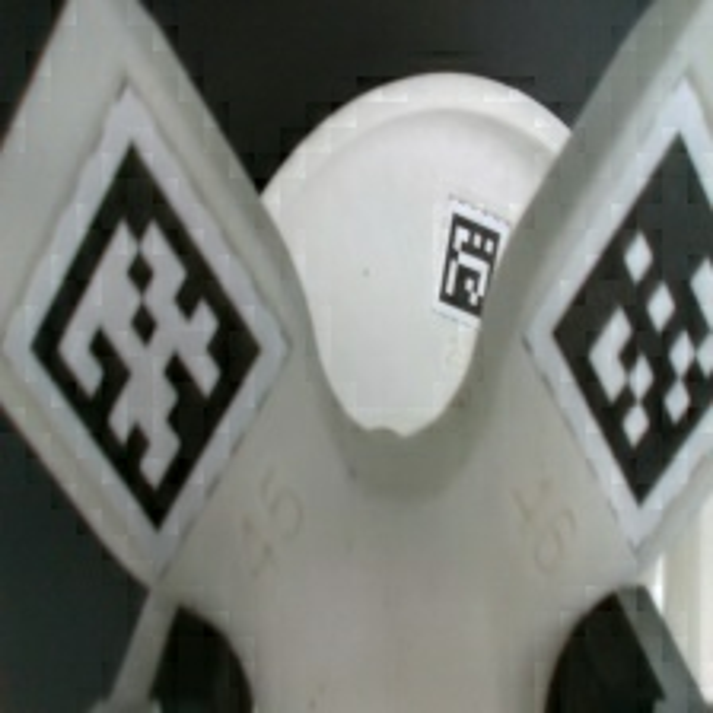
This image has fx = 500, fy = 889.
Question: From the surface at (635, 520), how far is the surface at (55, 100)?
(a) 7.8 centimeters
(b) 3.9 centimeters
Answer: a

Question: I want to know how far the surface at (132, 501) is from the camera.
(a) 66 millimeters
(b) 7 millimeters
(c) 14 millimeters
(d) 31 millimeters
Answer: a

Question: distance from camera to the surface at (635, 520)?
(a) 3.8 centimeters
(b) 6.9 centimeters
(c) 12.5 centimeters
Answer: b

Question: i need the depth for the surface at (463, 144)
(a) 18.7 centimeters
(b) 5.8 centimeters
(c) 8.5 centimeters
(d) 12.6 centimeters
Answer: a

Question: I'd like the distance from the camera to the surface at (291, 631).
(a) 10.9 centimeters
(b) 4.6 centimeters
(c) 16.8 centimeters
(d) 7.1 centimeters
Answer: d

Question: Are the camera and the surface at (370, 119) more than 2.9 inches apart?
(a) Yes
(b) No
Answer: a

